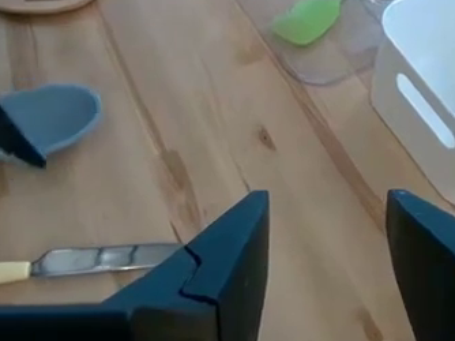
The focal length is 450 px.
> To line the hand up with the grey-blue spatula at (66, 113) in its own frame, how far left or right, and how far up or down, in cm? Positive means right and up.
-17.0, -3.7
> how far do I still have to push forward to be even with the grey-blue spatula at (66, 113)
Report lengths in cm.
19.7
